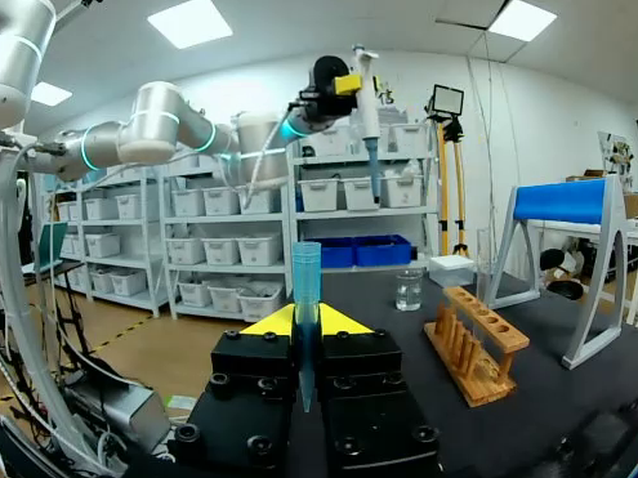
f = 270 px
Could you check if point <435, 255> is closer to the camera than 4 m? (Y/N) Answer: Y.
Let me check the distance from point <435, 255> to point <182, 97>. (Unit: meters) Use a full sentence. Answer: From point <435, 255> to point <182, 97> it is 2.23 m.
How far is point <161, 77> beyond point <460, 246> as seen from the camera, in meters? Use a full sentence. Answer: Point <161, 77> is more remote from the camera than point <460, 246> by 0.39 m.
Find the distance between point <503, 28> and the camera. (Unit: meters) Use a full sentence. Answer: Point <503, 28> lies at roughly 1.55 m from the camera.
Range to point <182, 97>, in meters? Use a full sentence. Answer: Along the camera's viewing axis, point <182, 97> is 0.53 m out.
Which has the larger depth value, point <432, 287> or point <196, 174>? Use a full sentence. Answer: Of point <432, 287> and point <196, 174>, the more remote from the camera is point <196, 174>.
